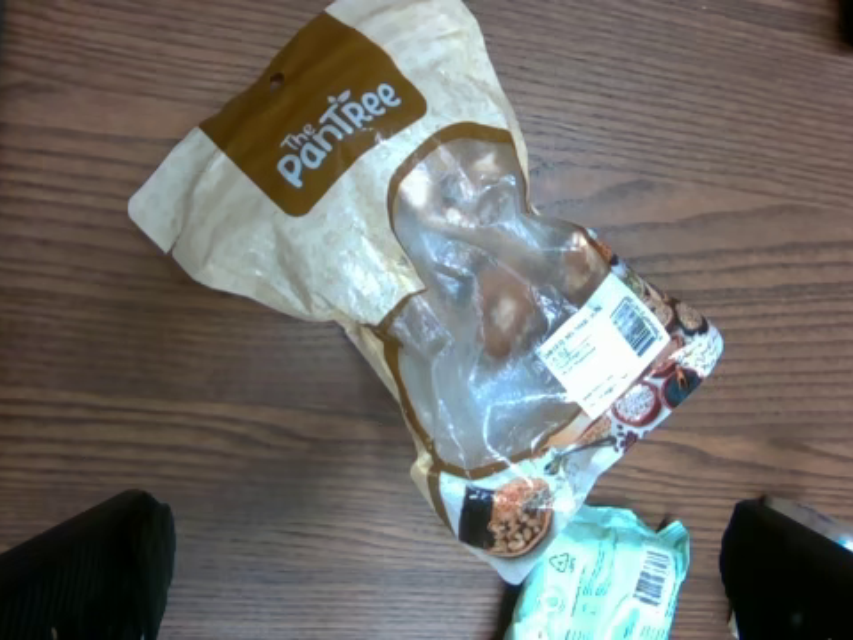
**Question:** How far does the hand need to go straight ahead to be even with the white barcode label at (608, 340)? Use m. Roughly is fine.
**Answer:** 0.14 m in the pointing direction.

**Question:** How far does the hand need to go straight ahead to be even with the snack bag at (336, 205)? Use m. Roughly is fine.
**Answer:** 0.13 m in the pointing direction.

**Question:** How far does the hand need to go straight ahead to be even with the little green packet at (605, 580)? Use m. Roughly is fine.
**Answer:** 0.11 m in the pointing direction.

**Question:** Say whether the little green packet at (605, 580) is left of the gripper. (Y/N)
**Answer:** N

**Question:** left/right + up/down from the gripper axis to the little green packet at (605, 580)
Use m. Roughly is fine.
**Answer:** Move 0.07 m right and 0.15 m down.

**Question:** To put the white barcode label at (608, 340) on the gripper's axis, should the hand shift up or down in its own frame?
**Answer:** It's down in the gripper's frame.

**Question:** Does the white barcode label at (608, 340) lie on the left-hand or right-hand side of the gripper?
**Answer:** For the white barcode label at (608, 340), it's right.

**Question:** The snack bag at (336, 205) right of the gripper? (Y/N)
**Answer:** N

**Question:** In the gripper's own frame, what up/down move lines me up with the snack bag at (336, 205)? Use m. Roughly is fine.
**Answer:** It's 0.02 m up in the gripper's frame.

